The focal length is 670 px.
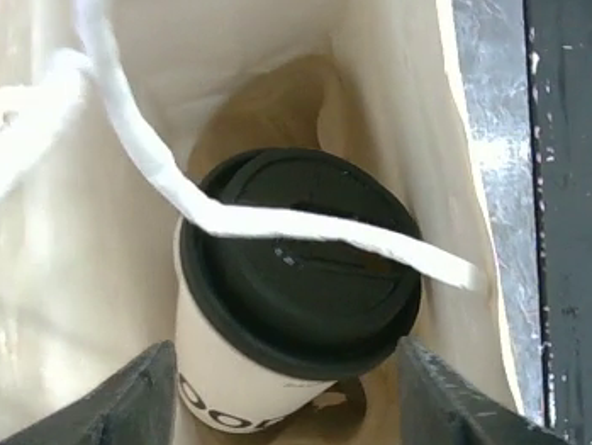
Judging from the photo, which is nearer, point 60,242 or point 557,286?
point 60,242

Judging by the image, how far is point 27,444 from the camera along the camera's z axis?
8.7 cm

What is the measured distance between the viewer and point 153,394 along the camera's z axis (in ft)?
0.399

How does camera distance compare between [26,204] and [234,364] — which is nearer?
[26,204]

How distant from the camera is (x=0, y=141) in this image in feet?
0.508

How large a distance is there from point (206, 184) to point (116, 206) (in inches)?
1.83

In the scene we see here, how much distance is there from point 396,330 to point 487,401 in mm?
111

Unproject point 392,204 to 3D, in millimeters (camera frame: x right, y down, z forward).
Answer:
(35, -6, 241)

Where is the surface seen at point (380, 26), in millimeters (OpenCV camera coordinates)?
(29, -67, 234)

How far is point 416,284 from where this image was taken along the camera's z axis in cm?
22.0

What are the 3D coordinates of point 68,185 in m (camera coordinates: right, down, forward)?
(-0.071, -0.011, 0.209)

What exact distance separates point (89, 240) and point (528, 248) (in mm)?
275

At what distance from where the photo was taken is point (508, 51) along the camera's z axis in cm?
41.2

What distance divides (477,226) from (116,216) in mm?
136

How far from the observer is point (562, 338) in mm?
394

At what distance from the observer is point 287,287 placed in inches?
7.95

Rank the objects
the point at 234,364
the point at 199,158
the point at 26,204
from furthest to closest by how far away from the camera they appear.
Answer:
1. the point at 199,158
2. the point at 234,364
3. the point at 26,204

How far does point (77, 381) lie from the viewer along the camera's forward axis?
0.615 ft

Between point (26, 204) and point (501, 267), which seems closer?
point (26, 204)

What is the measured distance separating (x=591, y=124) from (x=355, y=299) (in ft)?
0.875

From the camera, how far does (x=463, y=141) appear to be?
175 millimetres

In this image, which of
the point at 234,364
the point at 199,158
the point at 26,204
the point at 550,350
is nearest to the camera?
the point at 26,204

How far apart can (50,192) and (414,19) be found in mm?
117
